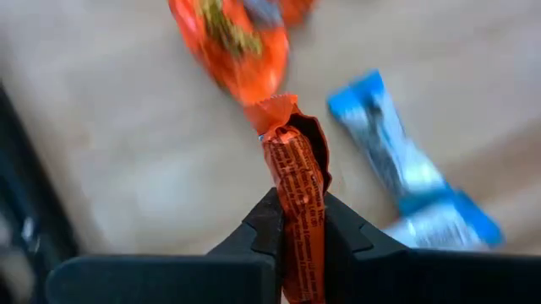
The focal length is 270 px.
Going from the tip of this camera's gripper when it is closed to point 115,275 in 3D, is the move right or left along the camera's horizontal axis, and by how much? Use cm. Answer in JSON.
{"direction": "left", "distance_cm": 3.0}

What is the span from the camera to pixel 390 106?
0.513 feet

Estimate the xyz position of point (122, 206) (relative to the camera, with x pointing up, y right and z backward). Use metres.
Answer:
(-0.034, -0.096, -0.175)

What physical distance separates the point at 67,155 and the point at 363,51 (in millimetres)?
197

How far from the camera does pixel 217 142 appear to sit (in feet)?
0.567

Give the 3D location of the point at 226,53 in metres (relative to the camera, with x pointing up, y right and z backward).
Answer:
(0.055, -0.025, -0.150)

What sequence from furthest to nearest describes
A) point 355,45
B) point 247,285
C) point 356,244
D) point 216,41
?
point 355,45, point 216,41, point 356,244, point 247,285

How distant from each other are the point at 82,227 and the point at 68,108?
0.251 feet

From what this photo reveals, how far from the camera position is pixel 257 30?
0.507 ft

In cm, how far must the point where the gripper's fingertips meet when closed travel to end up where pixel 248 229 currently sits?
4.2

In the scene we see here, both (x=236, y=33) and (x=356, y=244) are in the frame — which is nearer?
(x=356, y=244)

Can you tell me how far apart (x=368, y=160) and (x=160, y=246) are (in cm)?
14.8

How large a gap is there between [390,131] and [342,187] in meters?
0.047

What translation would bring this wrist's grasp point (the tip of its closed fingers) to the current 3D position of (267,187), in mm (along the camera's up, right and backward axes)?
(-3, -13, -68)

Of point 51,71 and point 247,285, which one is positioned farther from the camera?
point 51,71

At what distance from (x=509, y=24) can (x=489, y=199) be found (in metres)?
0.114

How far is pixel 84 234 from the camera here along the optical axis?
17.7cm

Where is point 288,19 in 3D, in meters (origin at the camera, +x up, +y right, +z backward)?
(0.079, 0.010, -0.160)

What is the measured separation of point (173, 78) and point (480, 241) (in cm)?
20.9

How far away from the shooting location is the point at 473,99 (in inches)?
6.94

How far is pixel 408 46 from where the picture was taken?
0.559 feet

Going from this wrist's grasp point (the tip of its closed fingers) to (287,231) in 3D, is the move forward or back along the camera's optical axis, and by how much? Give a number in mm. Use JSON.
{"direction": "back", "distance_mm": 27}

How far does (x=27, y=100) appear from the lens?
16.5 centimetres

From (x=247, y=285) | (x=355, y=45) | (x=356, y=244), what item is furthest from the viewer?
(x=355, y=45)

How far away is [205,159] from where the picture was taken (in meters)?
0.174

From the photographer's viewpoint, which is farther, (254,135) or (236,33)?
(254,135)

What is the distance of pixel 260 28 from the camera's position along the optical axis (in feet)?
0.508
